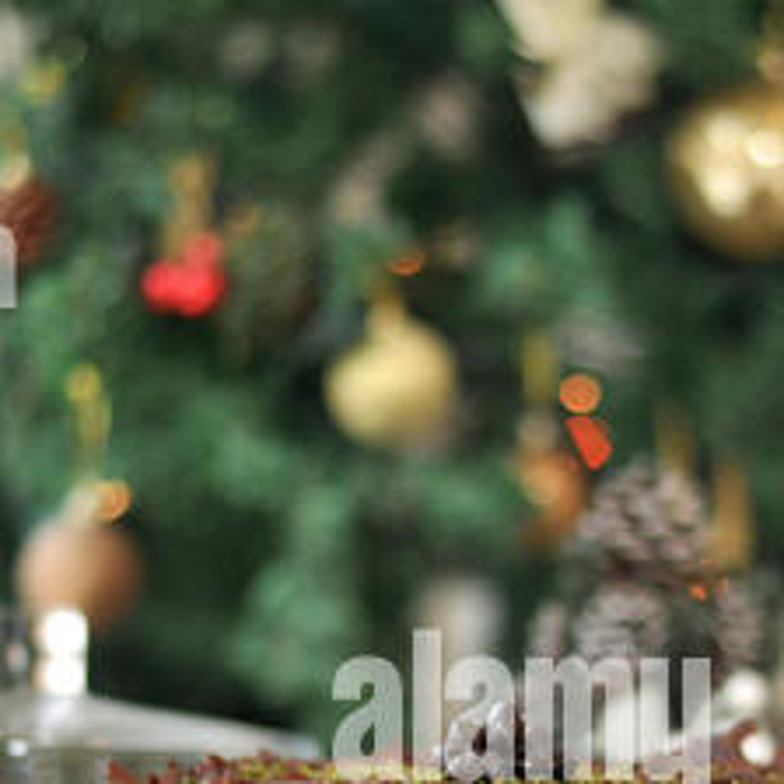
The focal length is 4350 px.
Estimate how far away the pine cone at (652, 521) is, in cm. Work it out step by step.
Edge pixels: (576, 527), (710, 527)
True span ≈ 5.2 cm
Span in the image = 710 - 576 = 134 px
Distance = focal length · true span / span in the image = 4350 · 5.2 / 134 = 168.8 cm
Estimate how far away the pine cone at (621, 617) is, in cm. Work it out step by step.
Edge pixels: (574, 624), (669, 624)
True span ≈ 3.7 cm
Span in the image = 669 - 574 = 95 px
Distance = focal length · true span / span in the image = 4350 · 3.7 / 95 = 169.4 cm
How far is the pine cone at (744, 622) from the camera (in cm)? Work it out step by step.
Edge pixels: (735, 577), (742, 667)
True span ≈ 3.5 cm
Span in the image = √((742 - 735)² + (667 - 577)²) = 90 px
Distance = focal length · true span / span in the image = 4350 · 3.5 / 90 = 169.2 cm
